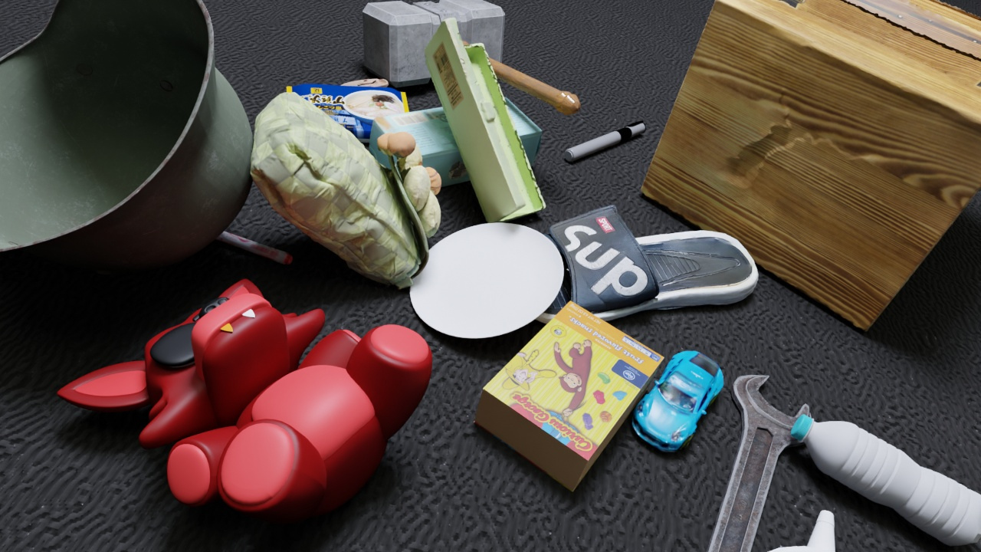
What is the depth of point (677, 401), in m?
0.55
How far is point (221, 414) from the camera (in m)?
0.39
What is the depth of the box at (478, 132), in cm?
68.7
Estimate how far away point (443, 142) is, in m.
0.73
